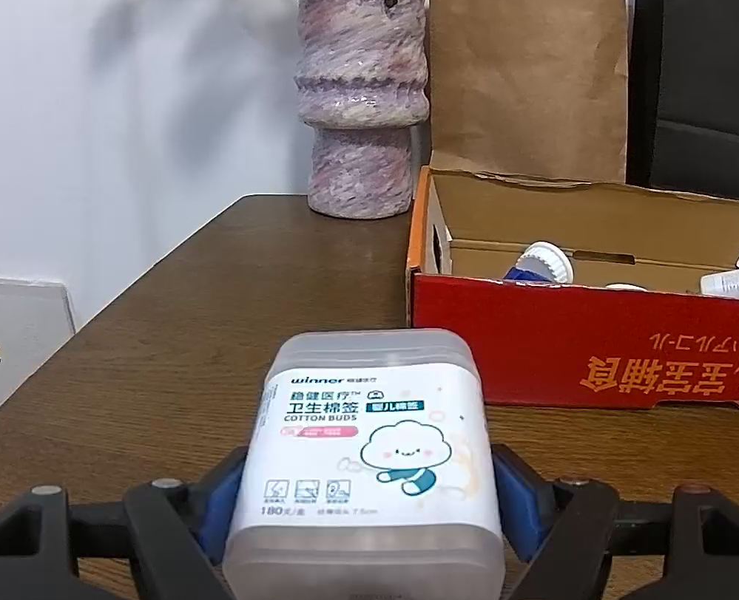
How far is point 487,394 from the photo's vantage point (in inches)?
10.55

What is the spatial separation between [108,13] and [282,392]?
0.686 m

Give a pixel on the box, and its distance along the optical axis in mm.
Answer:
(657,359), 246 mm

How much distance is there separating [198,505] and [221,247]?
394 mm

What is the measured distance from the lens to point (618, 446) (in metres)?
0.240

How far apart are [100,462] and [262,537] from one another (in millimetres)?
165

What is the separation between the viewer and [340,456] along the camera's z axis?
0.391ft

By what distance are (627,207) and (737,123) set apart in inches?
6.44

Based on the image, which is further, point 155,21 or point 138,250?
point 138,250

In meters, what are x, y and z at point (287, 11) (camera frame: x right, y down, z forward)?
(-0.094, -0.334, 0.571)

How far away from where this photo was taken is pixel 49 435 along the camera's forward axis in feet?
0.799

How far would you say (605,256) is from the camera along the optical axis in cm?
45.7

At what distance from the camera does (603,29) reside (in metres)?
0.469

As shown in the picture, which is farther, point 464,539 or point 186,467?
point 186,467

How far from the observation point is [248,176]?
665 mm

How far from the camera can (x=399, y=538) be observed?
3.98 inches

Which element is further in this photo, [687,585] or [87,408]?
[87,408]

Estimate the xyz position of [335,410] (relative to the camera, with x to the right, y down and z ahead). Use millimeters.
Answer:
(-8, 27, 133)
